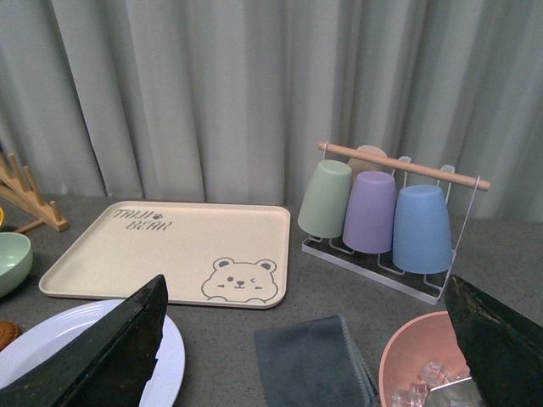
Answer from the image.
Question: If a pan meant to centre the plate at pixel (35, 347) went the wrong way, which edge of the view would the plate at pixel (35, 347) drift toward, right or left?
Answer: left

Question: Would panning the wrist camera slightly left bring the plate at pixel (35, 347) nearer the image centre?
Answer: yes

